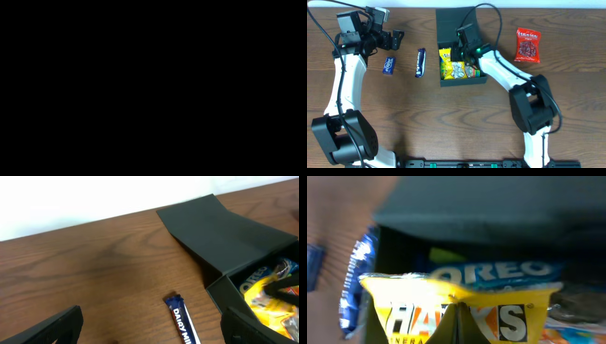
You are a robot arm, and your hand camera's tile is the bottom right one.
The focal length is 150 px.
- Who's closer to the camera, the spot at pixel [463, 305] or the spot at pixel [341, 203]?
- The spot at pixel [463, 305].
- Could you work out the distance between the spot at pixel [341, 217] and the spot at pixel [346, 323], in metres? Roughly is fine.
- 0.17m.
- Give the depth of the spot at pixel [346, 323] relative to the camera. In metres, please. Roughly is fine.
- 0.18m.
